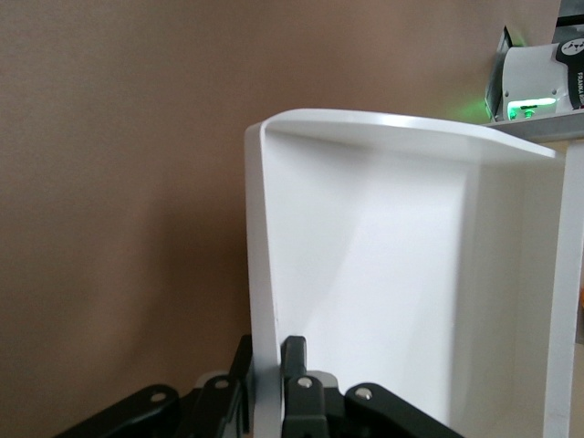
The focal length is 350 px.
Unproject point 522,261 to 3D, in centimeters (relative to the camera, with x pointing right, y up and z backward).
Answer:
(16.9, -2.9, -26.0)

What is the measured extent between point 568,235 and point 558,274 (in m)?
0.024

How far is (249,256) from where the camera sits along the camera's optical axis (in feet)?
0.465

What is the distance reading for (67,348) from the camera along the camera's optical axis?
0.226m

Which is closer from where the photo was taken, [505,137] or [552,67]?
[505,137]

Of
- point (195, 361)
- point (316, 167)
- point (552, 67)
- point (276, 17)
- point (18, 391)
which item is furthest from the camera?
point (552, 67)

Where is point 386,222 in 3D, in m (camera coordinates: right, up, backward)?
(0.056, 0.000, -0.215)

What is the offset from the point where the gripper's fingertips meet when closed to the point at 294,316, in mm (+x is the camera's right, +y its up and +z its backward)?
(10, 16, -11)

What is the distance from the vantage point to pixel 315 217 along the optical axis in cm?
18.1

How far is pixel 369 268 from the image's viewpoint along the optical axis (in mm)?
212

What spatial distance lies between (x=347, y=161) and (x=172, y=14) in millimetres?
183

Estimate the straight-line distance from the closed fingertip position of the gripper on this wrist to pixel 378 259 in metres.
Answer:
0.089

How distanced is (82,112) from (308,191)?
16.0 cm

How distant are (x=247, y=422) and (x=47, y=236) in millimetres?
172

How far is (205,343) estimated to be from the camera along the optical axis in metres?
0.295

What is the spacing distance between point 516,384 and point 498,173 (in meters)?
0.155

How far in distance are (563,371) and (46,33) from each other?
14.68 inches

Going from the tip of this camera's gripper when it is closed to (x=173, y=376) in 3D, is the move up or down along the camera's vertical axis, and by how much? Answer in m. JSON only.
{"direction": "down", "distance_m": 0.059}

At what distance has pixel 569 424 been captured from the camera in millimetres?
227

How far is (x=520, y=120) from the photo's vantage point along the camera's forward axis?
0.226 metres

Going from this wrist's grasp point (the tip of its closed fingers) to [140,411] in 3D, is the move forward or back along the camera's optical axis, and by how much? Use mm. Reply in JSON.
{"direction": "back", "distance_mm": 62}

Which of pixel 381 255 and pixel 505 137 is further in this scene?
pixel 381 255

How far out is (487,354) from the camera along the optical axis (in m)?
0.267

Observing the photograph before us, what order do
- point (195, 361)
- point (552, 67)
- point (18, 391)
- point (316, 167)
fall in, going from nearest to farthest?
1. point (316, 167)
2. point (18, 391)
3. point (195, 361)
4. point (552, 67)

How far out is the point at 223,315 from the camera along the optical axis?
30.6cm

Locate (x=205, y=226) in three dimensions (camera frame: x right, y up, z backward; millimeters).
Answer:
(-73, -3, -289)

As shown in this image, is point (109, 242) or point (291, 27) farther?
point (291, 27)
